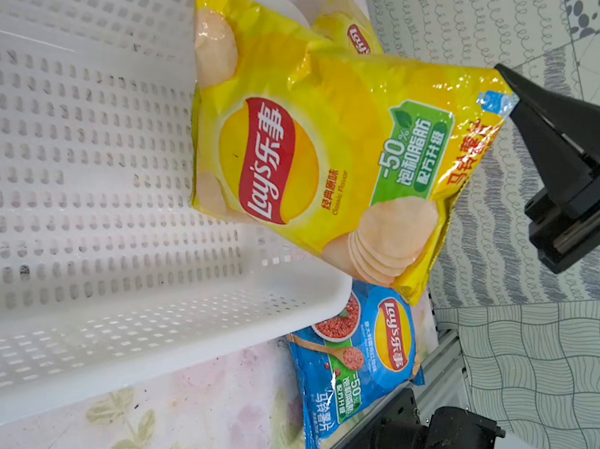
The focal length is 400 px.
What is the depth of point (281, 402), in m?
0.426
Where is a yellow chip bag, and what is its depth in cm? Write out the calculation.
Location: (343, 144)
Edges: (198, 75), (460, 190)
Span in pixels = sqrt((460 - 198)^2 + (190 - 75)^2) = 286 px
True span: about 16.1 cm
Distance = focal length * true span / span in pixels = 400 * 16.1 / 286 = 22.5 cm
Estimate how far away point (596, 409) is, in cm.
63.6
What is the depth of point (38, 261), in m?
0.274
